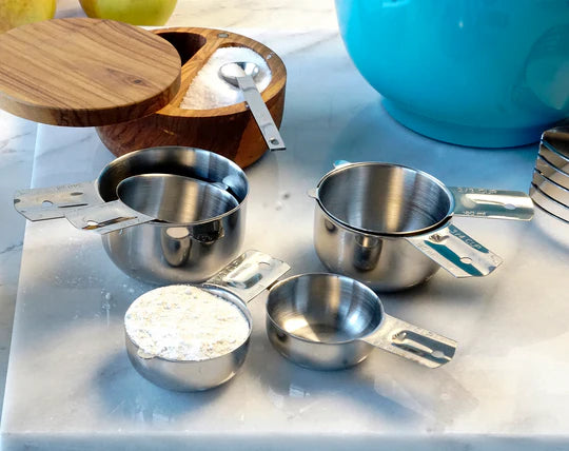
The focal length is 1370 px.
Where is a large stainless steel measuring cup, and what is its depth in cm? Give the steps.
Location: (155, 235)
Opposite edges: (14, 199), (243, 224)
Size in the image = √((243 − 14)² + (224 − 199)²) = 230 px
Real size ≈ 13.6 cm
Distance = focal length × real size ÷ size in the image = 1370 × 13.6 ÷ 230 = 81.0 cm
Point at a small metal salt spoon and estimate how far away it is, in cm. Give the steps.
Location: (253, 99)
Opposite edges: (233, 62), (280, 150)
Size in the image = √((280 − 233)² + (150 − 62)²) = 100 px
Real size ≈ 6.7 cm
Distance = focal length × real size ÷ size in the image = 1370 × 6.7 ÷ 100 = 91.8 cm
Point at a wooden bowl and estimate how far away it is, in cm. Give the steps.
Location: (202, 122)
Opposite edges: (110, 148), (282, 67)
Size in the image = √((282 − 110)² + (148 − 67)²) = 190 px
Real size ≈ 12.7 cm
Distance = focal length × real size ÷ size in the image = 1370 × 12.7 ÷ 190 = 91.6 cm
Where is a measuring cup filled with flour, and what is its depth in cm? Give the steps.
Location: (198, 325)
Opposite edges: (139, 371), (280, 261)
Size in the image = √((280 − 139)² + (371 − 261)²) = 179 px
Real size ≈ 9.8 cm
Distance = focal length × real size ÷ size in the image = 1370 × 9.8 ÷ 179 = 75.0 cm
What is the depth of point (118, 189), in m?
0.84
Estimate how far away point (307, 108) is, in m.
1.04
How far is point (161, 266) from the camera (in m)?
0.80
